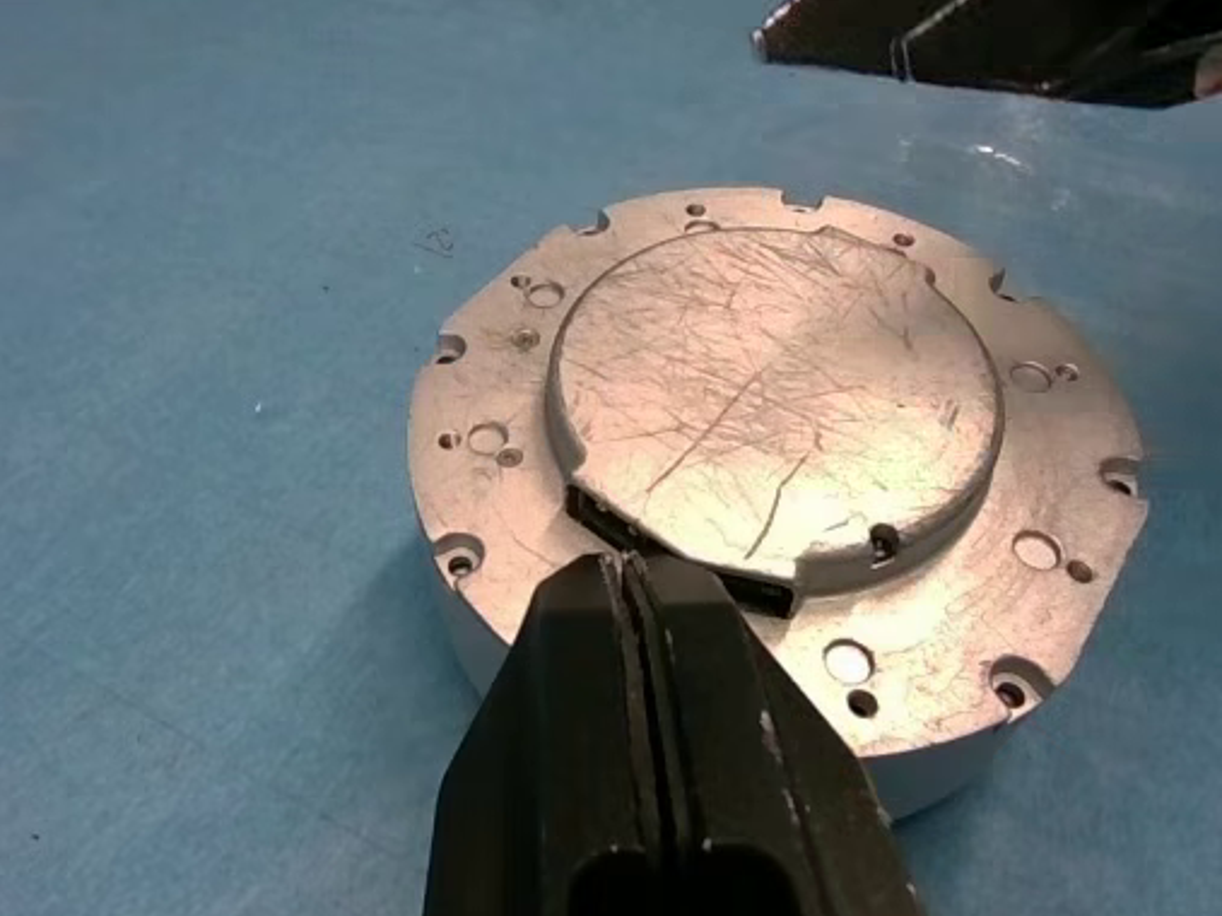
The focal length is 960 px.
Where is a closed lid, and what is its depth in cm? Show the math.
Location: (770, 389)
Opposite edges: (572, 313), (976, 500)
Apparent span = √((976 − 572)² + (500 − 313)²) = 445 px
Physical span ≈ 5.5 cm
Distance from the camera = focal length × physical span ÷ apparent span = 960 × 5.5 ÷ 445 = 11.9 cm
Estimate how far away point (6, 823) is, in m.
0.13
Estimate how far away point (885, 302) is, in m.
0.13
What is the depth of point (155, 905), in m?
0.13
